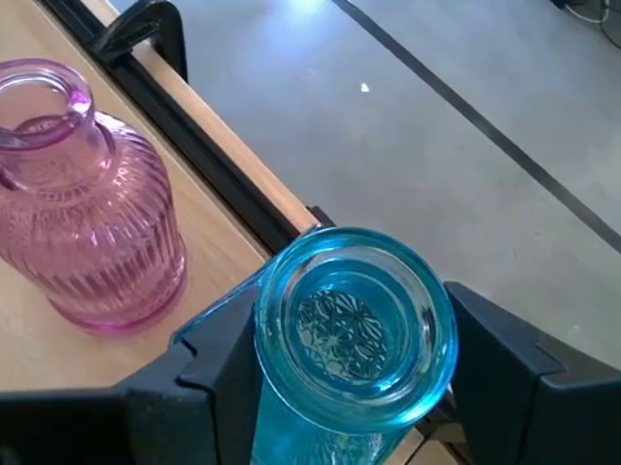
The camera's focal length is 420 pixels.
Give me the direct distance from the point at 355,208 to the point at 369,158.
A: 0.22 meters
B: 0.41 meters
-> A
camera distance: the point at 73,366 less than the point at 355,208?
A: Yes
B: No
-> A
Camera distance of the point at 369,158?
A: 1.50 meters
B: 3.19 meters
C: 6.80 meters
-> A
